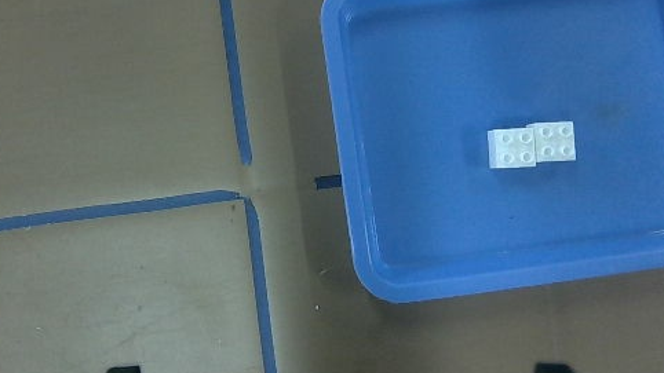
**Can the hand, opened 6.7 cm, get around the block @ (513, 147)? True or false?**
True

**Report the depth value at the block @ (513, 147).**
51.8 cm

